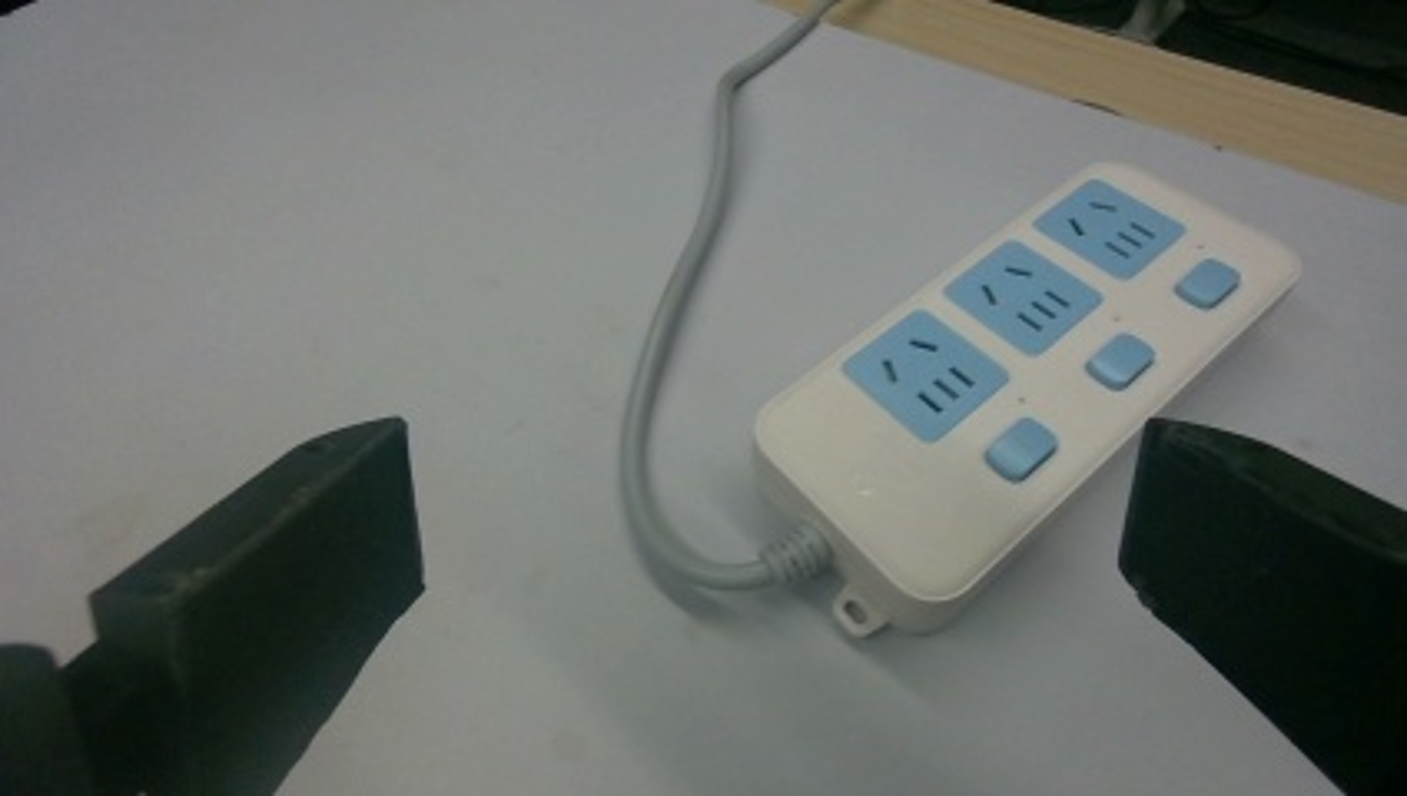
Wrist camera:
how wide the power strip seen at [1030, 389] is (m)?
About 0.073 m.
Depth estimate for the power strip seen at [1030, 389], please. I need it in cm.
About 19.5 cm.
